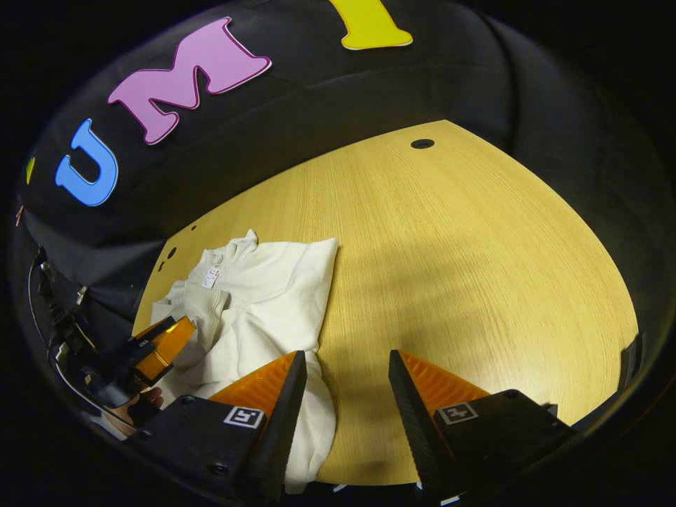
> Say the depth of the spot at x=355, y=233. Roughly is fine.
35 cm
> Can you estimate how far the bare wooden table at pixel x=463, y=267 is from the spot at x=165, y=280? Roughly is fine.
80 cm
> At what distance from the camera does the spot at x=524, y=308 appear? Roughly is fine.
18 cm
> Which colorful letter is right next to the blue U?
The pink M
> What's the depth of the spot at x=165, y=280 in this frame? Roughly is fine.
58 cm
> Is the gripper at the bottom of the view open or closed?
Open
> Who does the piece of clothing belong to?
Can't tell from the photo
